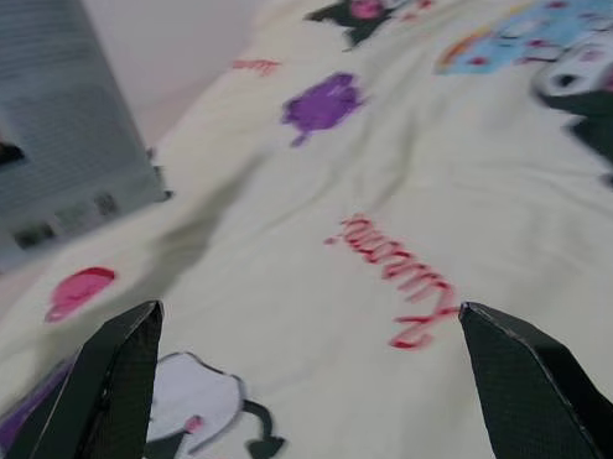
Q1. depth of the blanket located at (370,365)
Use millimeters.
A1. approx. 257 millimeters

Q2. Which is farther out, point (188,266) or the book located at (24,105)?
A2. point (188,266)

Q3. Need to know if point (549,432) is further from the camera than point (450,277).
A3. no

Q4. distance camera point (270,442)
Use millimeters.
A4. approx. 249 millimeters

Q5. How far away does point (466,309) sit from the point where this was shot, in millimeters?
A5. approx. 114 millimeters

